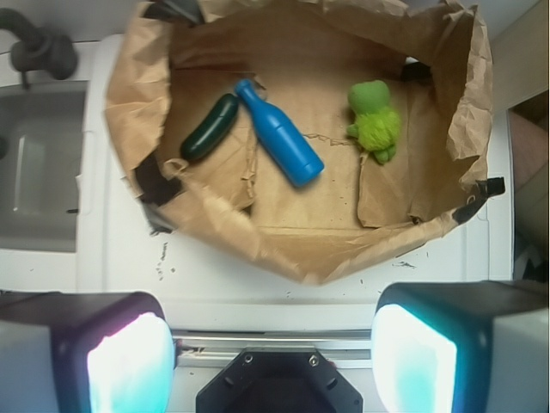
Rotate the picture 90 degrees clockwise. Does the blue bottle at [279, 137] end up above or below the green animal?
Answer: above
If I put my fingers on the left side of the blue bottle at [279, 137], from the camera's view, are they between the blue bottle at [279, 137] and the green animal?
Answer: no
